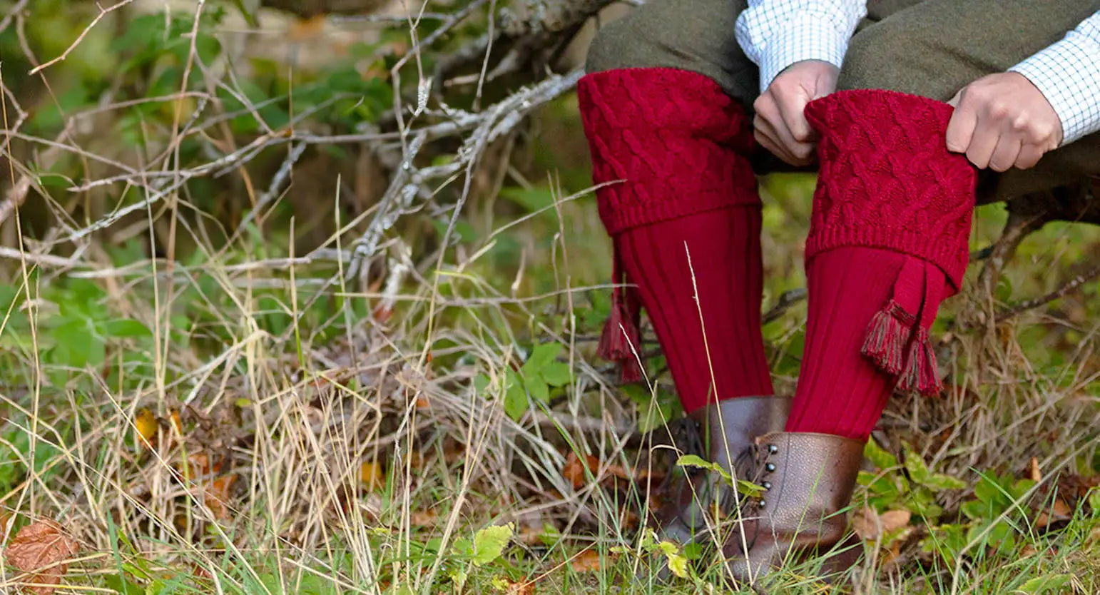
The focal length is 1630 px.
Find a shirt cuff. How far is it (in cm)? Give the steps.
Pixel: (802, 45)
Edges: (760, 63), (849, 32)
Span in pixels = sqrt((849 - 760)^2 + (63 - 32)^2) = 94 px
True span ≈ 9.2 cm
Depth = focal length * true span / span in pixels = 1630 * 9.2 / 94 = 159.5 cm
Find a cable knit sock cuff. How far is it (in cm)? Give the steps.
Pixel: (891, 180)
Edges: (829, 95), (961, 280)
Span in pixels = sqrt((961 - 829)^2 + (280 - 95)^2) = 227 px
True span ≈ 20.4 cm
Depth = focal length * true span / span in pixels = 1630 * 20.4 / 227 = 146.5 cm
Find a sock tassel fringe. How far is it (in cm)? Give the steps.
Pixel: (623, 326)
Edges: (616, 242), (624, 382)
Span in pixels = sqrt((624 - 616)^2 + (382 - 242)^2) = 140 px
True span ≈ 14.8 cm
Depth = focal length * true span / span in pixels = 1630 * 14.8 / 140 = 172.3 cm
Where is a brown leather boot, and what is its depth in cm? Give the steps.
Pixel: (795, 505)
Edges: (750, 583), (836, 436)
Span in pixels = sqrt((836 - 750)^2 + (583 - 436)^2) = 170 px
True span ≈ 16.0 cm
Depth = focal length * true span / span in pixels = 1630 * 16.0 / 170 = 153.4 cm
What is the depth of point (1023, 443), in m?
1.836
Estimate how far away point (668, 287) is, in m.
1.660
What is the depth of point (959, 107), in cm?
145.5
